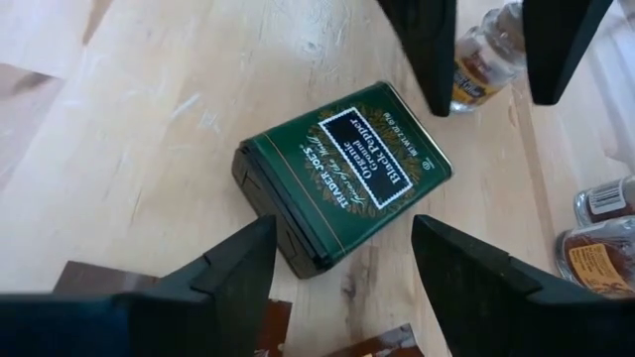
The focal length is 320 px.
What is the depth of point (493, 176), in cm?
20.1
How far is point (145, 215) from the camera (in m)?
0.126
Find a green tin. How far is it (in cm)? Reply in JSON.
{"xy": [333, 172], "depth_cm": 12.5}
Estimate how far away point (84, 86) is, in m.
0.138
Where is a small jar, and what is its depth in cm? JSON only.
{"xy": [605, 202], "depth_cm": 19.9}
